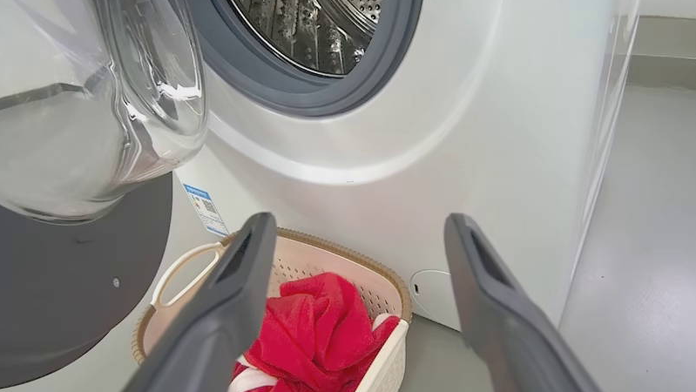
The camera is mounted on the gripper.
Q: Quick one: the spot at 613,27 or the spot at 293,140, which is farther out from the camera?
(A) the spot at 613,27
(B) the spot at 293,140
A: (B)
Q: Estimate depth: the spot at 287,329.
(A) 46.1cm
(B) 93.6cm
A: (A)
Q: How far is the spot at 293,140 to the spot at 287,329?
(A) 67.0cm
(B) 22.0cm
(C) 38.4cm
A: (B)
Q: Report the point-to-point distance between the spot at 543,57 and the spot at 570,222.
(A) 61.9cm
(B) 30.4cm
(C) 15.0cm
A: (C)
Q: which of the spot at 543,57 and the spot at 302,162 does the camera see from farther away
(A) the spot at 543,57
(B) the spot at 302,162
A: (B)
